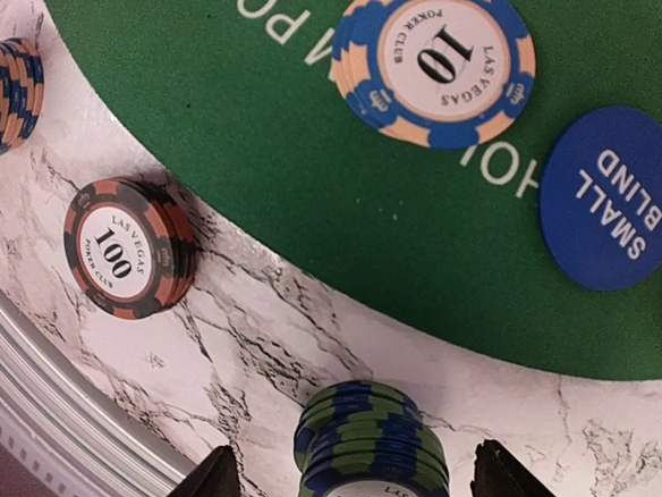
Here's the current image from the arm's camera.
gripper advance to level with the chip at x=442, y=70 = 0.02 m
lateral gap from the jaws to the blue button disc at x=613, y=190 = right by 0.06 m
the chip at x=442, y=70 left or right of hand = right
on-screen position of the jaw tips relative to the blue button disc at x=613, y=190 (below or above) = below
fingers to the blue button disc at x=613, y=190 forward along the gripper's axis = 0.02 m
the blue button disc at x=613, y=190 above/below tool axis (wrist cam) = up by 0.07 m
